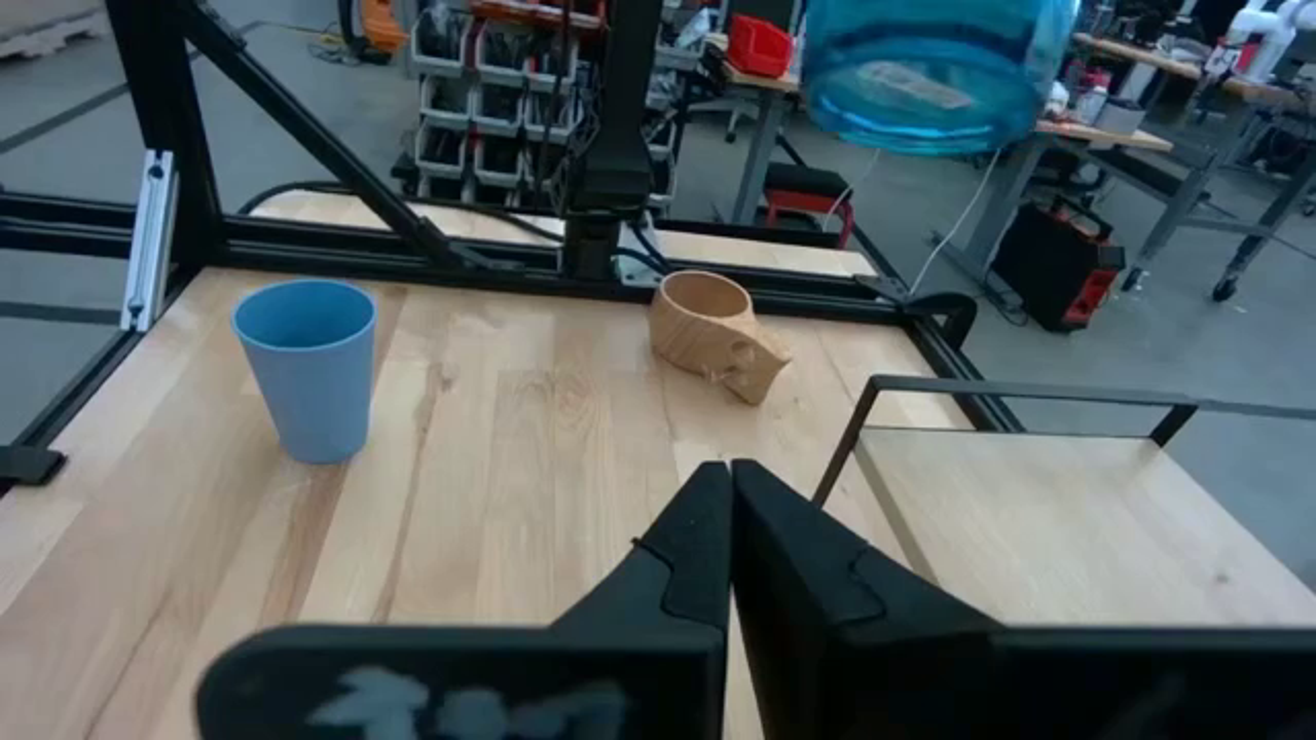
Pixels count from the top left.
From the camera's view, is it untrue that the blue cup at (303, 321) is not to the right of the teal tumbler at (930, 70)?
=> No
In this photo, which way should my eyes move to go from the blue cup to the wooden mug, left or right?
=> Right
When the teal tumbler is dragged toward the photo's centre, which side of it leads, right or left?
=> Left
Dragging both straight at the camera, does the blue cup reach it after the teal tumbler?
=> Yes
